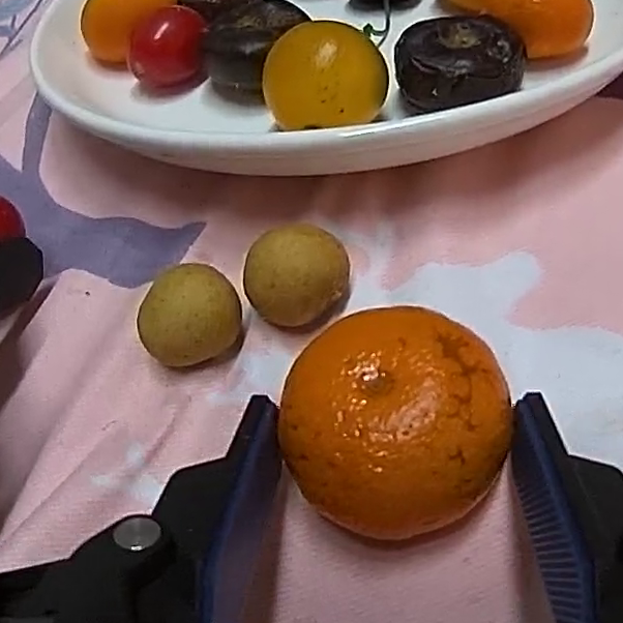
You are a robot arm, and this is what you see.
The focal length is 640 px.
When passing the red tomato at (162, 53) over to the large orange at (398, 398), does the object travel leftward in the photo? no
With x increasing to the right across the image, is the x-coordinate of the large orange at (398, 398) less than that of the red tomato at (162, 53)? no
